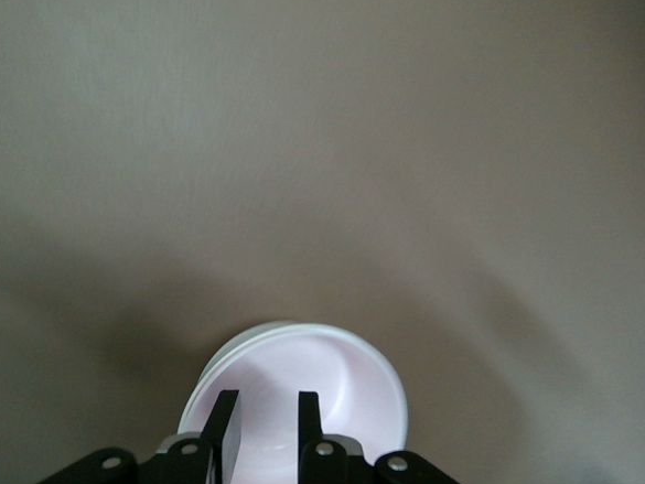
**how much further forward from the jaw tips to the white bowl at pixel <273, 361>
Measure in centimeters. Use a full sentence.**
The forward offset of the white bowl at pixel <273, 361> from the gripper's fingertips along the tool axis is 7.0 centimeters.

